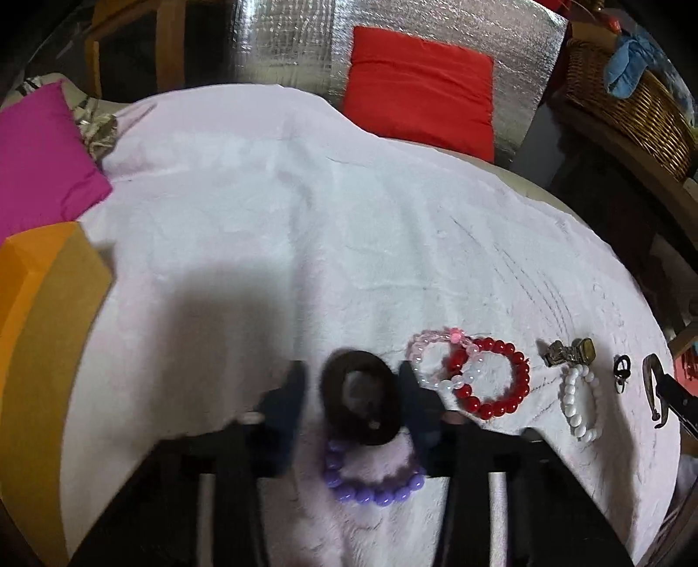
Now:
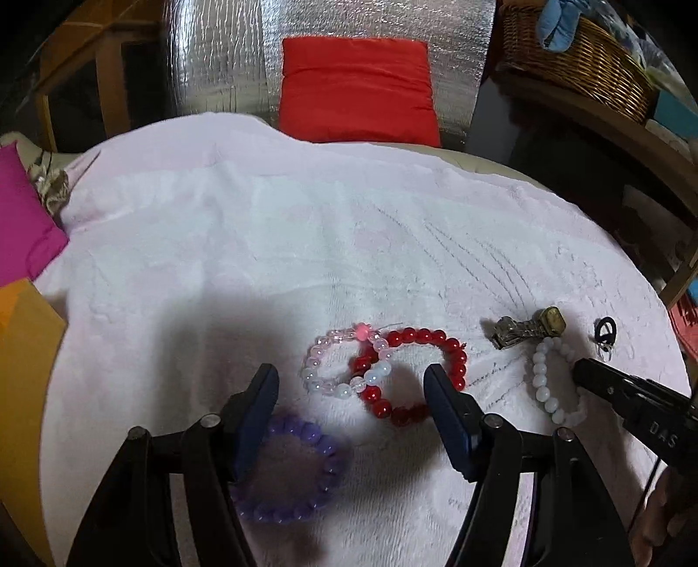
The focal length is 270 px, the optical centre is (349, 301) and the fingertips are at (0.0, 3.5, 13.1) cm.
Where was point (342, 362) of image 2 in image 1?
[437, 361]
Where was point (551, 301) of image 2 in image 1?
[587, 333]
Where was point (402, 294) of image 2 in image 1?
[480, 306]
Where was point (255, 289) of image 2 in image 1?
[352, 278]
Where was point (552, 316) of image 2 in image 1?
[587, 346]
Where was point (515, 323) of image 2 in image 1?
[563, 347]
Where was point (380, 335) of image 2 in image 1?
[472, 341]
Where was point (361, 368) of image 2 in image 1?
[456, 368]
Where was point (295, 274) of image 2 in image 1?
[388, 269]
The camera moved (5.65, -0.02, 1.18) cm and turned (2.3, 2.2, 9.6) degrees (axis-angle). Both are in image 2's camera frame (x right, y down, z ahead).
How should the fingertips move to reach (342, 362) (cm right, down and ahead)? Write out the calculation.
Same point in image 1: (437, 361)
Lens distortion: small
With the camera's turn undone = (437, 361) rotated by (-2.3, -2.2, -9.6) degrees = (436, 357)
Disparity in x = 436 - 342 = 94 px
Pixels from centre = 436 - 349 = 87 px
Depth = (focal length × move right - pixels from centre × move ahead) / disparity = (270 × 5.65 - 87 × 1.18) / 94 = (1525.5 - 102.66) / 94 = 1422.84 / 94 = 15.1 cm
Right of the camera = (x - centre x) × depth / focal length = (342 - 349) × 15.1 / 270 = -0.4 cm
Down from the camera = (y - centre y) × depth / focal length = (362 - 301) × 15.1 / 270 = 3.4 cm
Offset = (right, down, depth) - fingertips = (-0.4, 3.4, 15.1) - (0.0, 3.5, 13.1) = (-0.4, -0.1, 2.0) cm
Between the fingers? no
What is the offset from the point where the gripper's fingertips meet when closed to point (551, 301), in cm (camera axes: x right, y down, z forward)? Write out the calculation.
Same point in image 1: (587, 333)
Lens distortion: too large to triangulate
Depth ≈ 18.6 cm
Right of the camera ≈ 17.6 cm
Down from the camera ≈ 0.0 cm
Offset = (right, down, depth) - fingertips = (17.6, 0.0, 18.6) - (0.0, 3.5, 13.1) = (17.6, -3.5, 5.5) cm
Between the fingers? no
